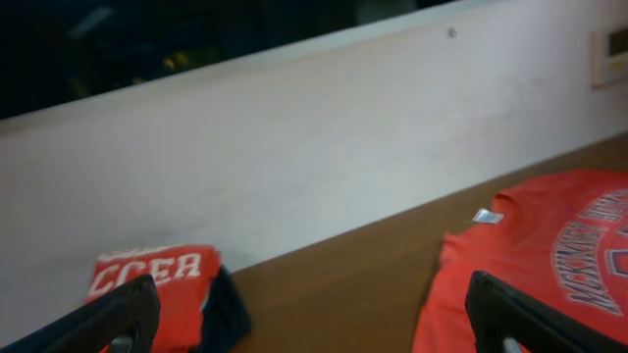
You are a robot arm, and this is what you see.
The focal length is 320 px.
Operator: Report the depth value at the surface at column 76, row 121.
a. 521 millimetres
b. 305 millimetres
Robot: a
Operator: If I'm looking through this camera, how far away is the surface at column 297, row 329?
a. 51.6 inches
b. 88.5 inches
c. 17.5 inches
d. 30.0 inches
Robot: c
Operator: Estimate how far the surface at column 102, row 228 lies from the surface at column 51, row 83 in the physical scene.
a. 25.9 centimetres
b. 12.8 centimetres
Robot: a
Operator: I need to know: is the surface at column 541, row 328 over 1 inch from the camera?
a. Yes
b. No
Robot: a
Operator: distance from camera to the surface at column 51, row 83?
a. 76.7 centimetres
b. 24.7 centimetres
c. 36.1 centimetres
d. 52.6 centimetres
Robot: d
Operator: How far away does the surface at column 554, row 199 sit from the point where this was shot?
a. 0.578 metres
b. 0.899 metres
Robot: a
